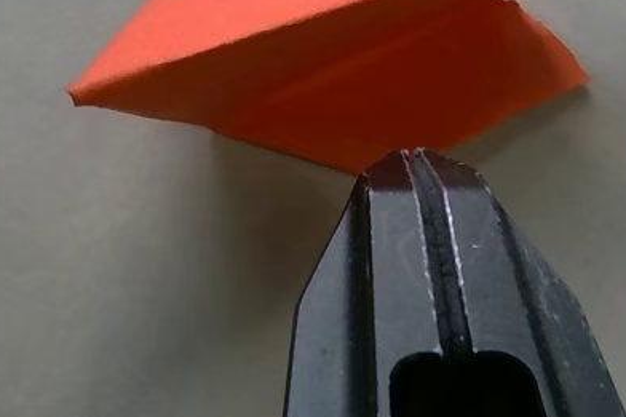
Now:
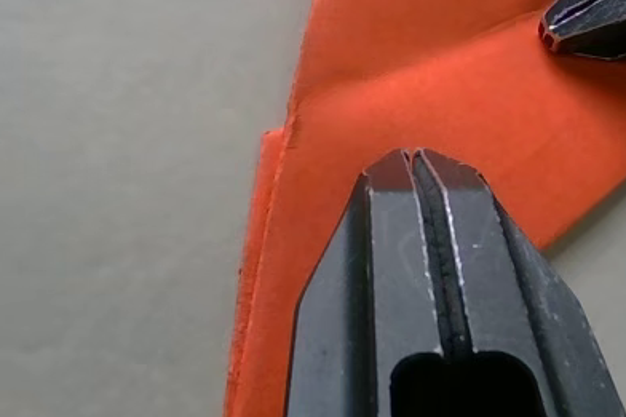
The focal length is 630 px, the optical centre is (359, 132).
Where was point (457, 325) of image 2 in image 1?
on the gripper
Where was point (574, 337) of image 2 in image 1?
on the gripper
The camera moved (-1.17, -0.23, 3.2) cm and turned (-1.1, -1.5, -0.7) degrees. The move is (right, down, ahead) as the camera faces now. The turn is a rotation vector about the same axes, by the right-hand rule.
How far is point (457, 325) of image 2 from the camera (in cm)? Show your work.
Same point in image 1: it moves with the camera, so can't triangulate
Depth: about 6.2 cm
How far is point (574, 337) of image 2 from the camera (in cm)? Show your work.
Same point in image 1: it moves with the camera, so can't triangulate
Depth: about 6.1 cm
